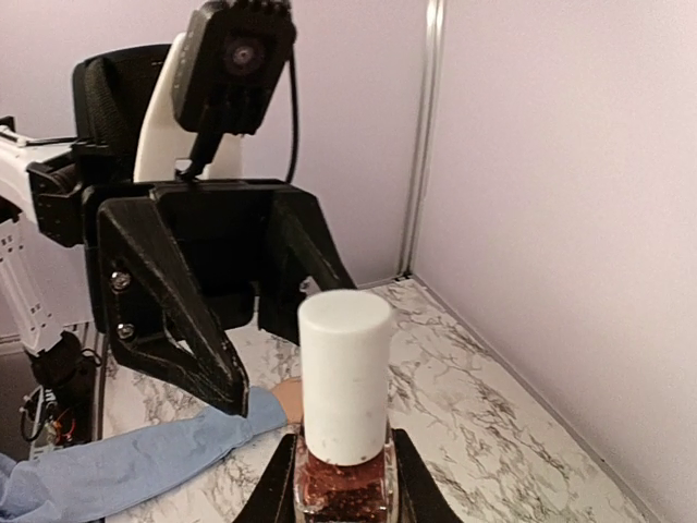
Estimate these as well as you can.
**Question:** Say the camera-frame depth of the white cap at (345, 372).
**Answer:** 6.5 cm

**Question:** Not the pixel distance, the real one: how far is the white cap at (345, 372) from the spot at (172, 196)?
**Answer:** 10.1 cm

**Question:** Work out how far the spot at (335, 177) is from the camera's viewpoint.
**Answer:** 77.8 cm

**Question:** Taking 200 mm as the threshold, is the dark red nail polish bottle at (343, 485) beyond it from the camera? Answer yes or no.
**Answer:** No

